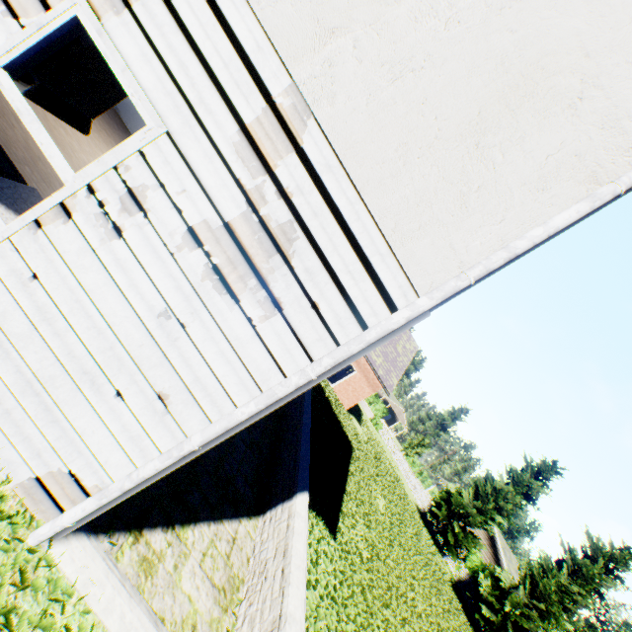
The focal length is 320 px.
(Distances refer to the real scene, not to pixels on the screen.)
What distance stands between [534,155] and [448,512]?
104ft

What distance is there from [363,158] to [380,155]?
121mm

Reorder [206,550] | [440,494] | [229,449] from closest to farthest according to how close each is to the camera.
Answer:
[206,550] → [229,449] → [440,494]

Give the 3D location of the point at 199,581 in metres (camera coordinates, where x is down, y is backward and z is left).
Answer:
(3.02, -3.60, 1.32)

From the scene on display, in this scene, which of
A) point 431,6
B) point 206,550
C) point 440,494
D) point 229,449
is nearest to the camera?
point 431,6

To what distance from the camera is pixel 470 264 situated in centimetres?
233

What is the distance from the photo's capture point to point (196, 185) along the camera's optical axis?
2.26 metres

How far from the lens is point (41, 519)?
253cm

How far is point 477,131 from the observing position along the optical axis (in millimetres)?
2232

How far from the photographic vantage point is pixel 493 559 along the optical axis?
31.2 meters

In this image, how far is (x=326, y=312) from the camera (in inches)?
93.0

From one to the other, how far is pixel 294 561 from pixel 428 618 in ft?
38.1

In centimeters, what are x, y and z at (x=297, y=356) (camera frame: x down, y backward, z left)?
(31, -240, 14)

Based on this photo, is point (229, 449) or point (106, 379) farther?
point (229, 449)

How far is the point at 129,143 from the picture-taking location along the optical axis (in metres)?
2.22

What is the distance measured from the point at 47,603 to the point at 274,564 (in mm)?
2651

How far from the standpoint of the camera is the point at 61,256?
2.31m

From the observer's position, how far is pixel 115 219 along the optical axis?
7.50 ft

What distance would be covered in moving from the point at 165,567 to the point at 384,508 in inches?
604

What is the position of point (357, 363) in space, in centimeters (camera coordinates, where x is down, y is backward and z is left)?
(346, -2286, -304)

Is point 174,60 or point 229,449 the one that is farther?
point 229,449

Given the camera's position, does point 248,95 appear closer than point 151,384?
Yes

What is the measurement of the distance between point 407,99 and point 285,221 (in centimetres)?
120
